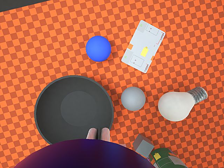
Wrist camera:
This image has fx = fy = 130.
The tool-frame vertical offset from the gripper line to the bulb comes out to 1.7 centimetres up.
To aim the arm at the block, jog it 7.2 centimetres to the right and 6.5 centimetres down.
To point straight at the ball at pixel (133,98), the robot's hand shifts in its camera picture up.
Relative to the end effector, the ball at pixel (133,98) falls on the right.
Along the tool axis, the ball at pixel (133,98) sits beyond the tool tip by 7.2 centimetres.
